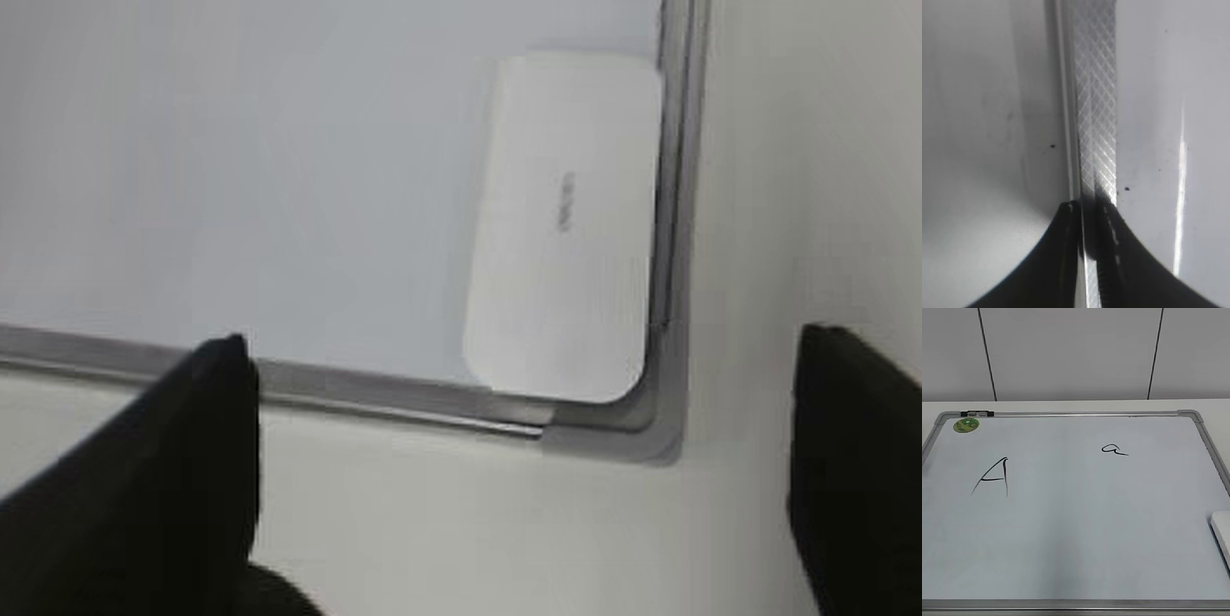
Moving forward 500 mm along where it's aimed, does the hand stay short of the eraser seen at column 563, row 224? No.
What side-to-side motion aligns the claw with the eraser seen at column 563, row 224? Right by 20 mm.
